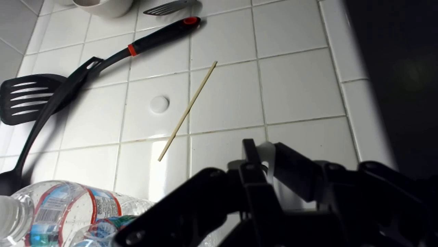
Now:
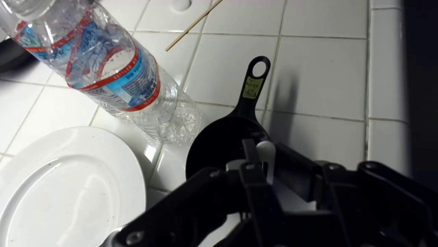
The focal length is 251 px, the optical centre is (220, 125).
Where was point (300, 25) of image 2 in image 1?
[281, 110]
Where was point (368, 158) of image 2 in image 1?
hidden
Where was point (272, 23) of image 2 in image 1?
[254, 113]
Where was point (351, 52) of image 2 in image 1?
[336, 133]
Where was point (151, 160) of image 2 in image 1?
out of view
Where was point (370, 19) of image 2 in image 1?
[343, 94]
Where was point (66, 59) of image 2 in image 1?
out of view
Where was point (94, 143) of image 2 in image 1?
out of view
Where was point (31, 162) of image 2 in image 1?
out of view
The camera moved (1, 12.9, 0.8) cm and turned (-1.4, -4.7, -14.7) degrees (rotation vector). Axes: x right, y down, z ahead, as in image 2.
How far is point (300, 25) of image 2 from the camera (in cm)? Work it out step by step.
In image 1: (281, 110)
Lens distortion: small
Without the rotation = (281, 110) rotated by (1.4, 4.7, 14.7) degrees = (306, 123)
Shift in y = 123 - 25 = 98 px
Pixels from centre = 123 - 125 = -2 px
Depth = (focal length · move down - pixels from centre · move ahead) / shift = (251 · 12.9 - (-2) · 0.8) / 98 = (3237.9 - (-1.6)) / 98 = 3239.5 / 98 = 33.1 cm
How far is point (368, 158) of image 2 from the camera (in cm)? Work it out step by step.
In image 1: hidden, so can't triangulate
Estimated depth ≈ 24.3 cm
